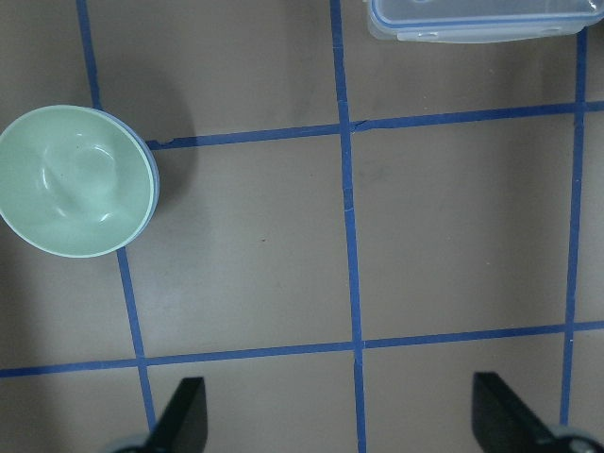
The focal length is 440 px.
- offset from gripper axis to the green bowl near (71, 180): 25cm left and 7cm up
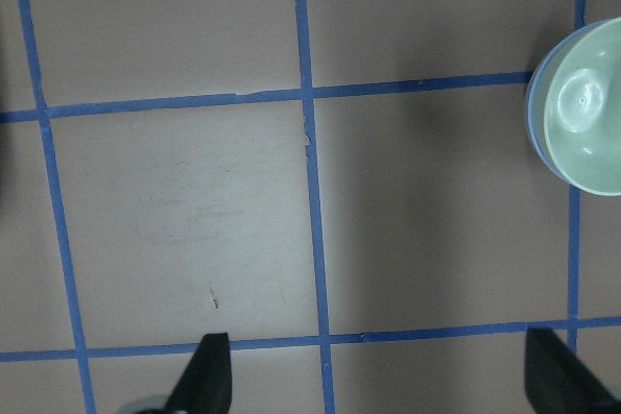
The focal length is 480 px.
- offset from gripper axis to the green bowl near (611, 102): 23cm right and 8cm up
